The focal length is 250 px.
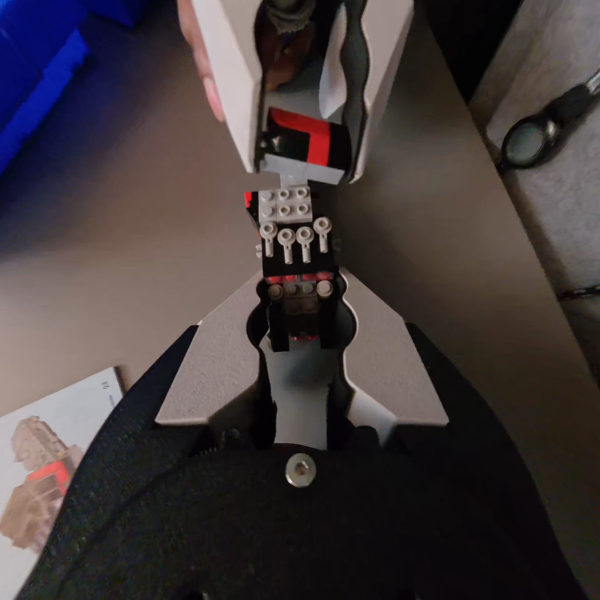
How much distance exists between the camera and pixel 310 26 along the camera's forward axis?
15.6 centimetres

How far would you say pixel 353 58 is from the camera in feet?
0.32

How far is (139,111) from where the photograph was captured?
18.0 cm

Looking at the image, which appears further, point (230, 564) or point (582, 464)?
point (582, 464)

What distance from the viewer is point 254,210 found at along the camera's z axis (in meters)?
0.12

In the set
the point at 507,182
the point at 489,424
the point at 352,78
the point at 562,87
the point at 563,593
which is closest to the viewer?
the point at 563,593

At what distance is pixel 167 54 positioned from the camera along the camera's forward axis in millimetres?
194

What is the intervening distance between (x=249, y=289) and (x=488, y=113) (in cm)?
23.5

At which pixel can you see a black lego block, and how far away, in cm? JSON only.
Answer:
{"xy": [297, 259], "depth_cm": 11.1}

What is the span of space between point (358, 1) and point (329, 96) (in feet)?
0.14

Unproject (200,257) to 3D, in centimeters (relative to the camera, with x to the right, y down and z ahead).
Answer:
(-6.2, -2.7, 15.7)

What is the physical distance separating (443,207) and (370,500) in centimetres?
18.5

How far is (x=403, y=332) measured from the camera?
3.55 inches

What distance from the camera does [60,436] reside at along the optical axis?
12.7cm

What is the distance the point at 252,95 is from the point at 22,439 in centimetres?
19.0

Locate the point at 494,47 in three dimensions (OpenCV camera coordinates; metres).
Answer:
(0.155, -0.202, 0.201)

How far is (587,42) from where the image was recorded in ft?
0.45

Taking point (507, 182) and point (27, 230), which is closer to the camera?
point (27, 230)
